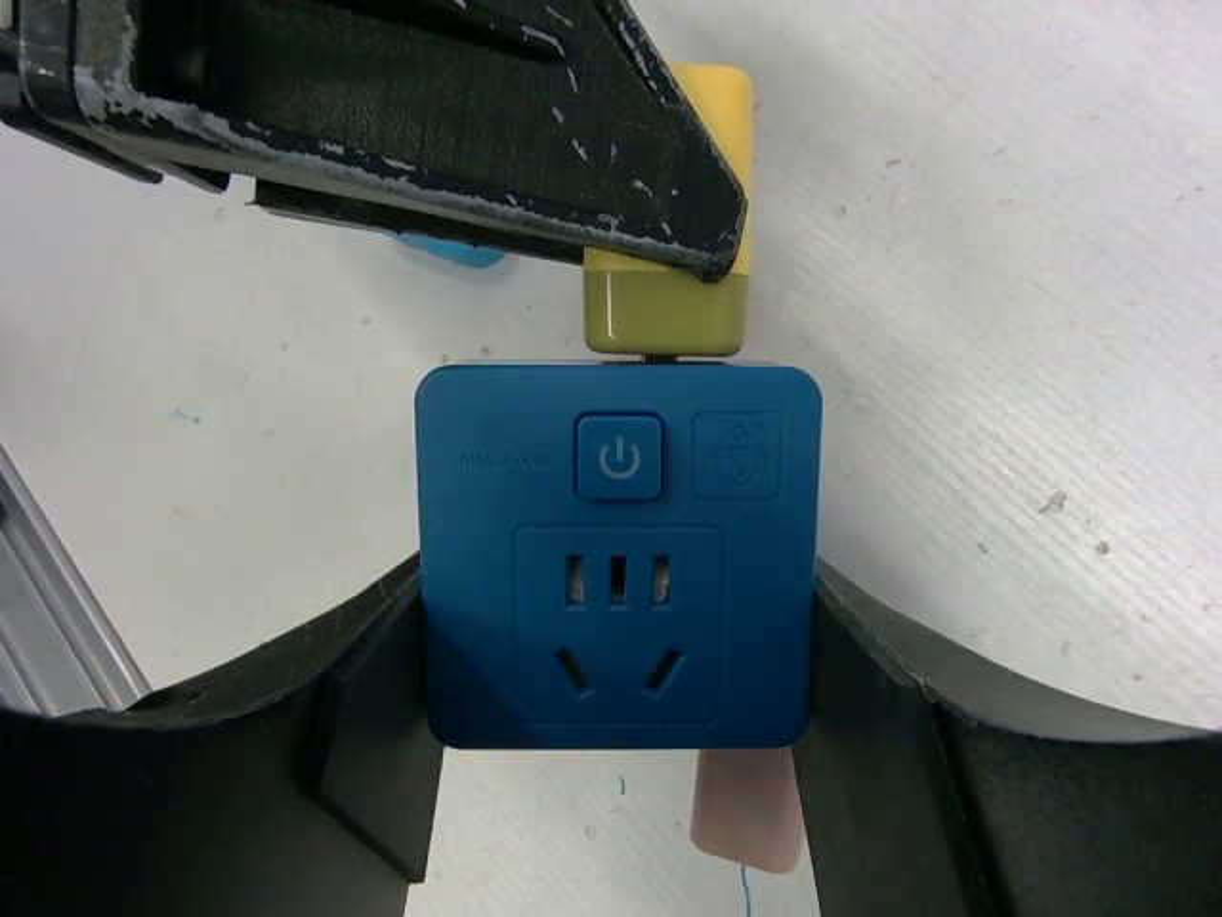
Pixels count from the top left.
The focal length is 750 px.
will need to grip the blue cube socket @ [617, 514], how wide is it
Somewhere near 0.057 meters.
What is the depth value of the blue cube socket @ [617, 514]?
Maybe 0.109 meters.
